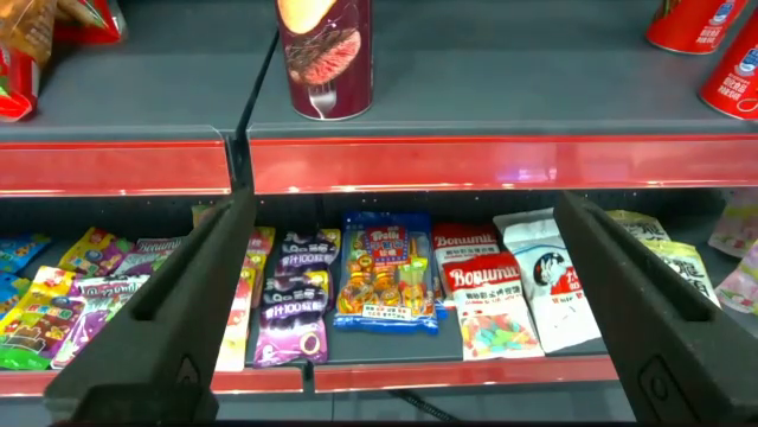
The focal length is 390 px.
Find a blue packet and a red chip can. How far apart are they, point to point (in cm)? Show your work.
Blue packet: at (385, 298), depth: about 61.9 cm
Red chip can: at (730, 88), depth: about 29.7 cm
Gap across the image: about 34.4 cm
Depth gap = 61.9 - 29.7 = 32.2 cm
Total distance = sqrt(gap across the image^2 + depth gap^2) = sqrt(34.4^2 + 32.2^2) = 47.1 cm
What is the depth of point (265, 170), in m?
0.29
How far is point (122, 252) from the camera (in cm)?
70.2
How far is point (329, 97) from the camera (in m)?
0.28
